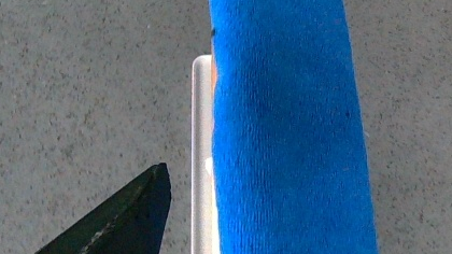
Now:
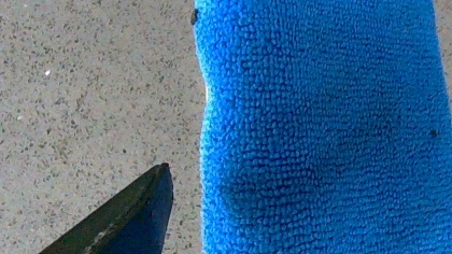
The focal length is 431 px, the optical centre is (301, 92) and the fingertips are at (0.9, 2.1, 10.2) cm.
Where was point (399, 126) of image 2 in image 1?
[328, 102]
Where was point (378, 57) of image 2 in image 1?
[315, 66]
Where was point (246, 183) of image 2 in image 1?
[241, 114]
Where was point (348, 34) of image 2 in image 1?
[298, 51]
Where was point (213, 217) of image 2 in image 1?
[221, 134]
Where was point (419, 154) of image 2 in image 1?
[338, 124]
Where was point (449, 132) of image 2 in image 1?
[358, 119]
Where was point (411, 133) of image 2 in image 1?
[334, 111]
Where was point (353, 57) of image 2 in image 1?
[301, 63]
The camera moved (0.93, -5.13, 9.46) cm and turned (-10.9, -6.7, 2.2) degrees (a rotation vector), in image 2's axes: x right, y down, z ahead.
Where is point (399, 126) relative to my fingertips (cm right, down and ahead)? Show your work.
In image 1: (328, 102)
Lens distortion: small
With the camera's turn undone = (328, 102) rotated by (10.9, 6.7, -2.2) degrees = (379, 17)
Disparity in y = 17 - 126 = -109 px
Pixels from centre = 17 - 92 = -75 px
Depth = (focal length * move down - pixels from centre * move ahead) / disparity = (431 * (-5.13) - (-75) * 9.46) / (-109) = (-2211.03 - (-709.5)) / (-109) = -1501.53 / (-109) = 13.8 cm
Right of the camera = (x - centre x) * depth / focal length = (399 - 301) * 13.8 / 431 = 3.1 cm
Down from the camera = (y - centre y) * depth / focal length = (126 - 92) * 13.8 / 431 = 1.1 cm
From the fingertips = (right, down, depth) - fingertips = (3.1, 1.1, 13.8) - (0.9, 2.1, 10.2) = (2.2, -1.0, 3.6) cm
Would closing now pinch that exact spot? no
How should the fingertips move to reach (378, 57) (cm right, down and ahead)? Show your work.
In image 1: (315, 66)
Lens distortion: small
With the camera's turn undone = (315, 66) rotated by (10.9, 6.7, -2.2) degrees = (365, -21)
Disparity in y = -21 - 57 = -78 px
Pixels from centre = -21 - 92 = -113 px
Depth = (focal length * move down - pixels from centre * move ahead) / disparity = (431 * (-5.13) - (-113) * 9.46) / (-78) = (-2211.03 - (-1068.98)) / (-78) = -1142.05 / (-78) = 14.6 cm
Right of the camera = (x - centre x) * depth / focal length = (378 - 301) * 14.6 / 431 = 2.6 cm
Down from the camera = (y - centre y) * depth / focal length = (57 - 92) * 14.6 / 431 = -1.2 cm
From the fingertips = (right, down, depth) - fingertips = (2.6, -1.2, 14.6) - (0.9, 2.1, 10.2) = (1.7, -3.3, 4.4) cm
Would closing now pinch that exact spot? no
